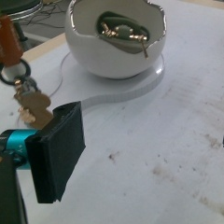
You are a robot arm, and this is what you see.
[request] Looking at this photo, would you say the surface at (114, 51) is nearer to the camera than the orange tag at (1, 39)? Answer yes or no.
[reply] no
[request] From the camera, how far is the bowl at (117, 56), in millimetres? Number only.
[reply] 236
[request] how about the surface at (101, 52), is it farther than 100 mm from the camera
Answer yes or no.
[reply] yes
